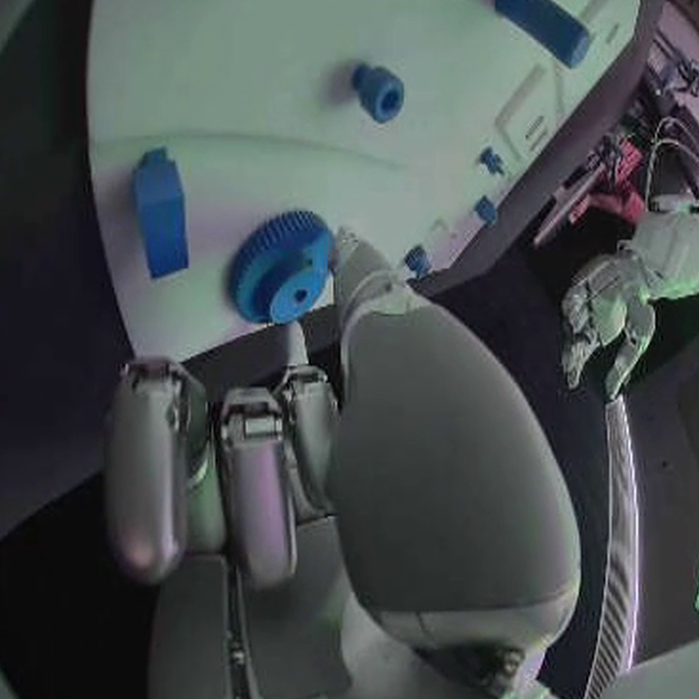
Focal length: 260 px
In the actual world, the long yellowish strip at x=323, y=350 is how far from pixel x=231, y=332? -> I don't see any long yellowish strip in this image.
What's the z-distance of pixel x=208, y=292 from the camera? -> From the lens, pixel x=208, y=292 is about 11.8 centimeters away.
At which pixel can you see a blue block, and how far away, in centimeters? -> x=160, y=210, 5.0 centimeters
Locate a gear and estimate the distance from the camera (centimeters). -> x=282, y=265, 12.0 centimeters
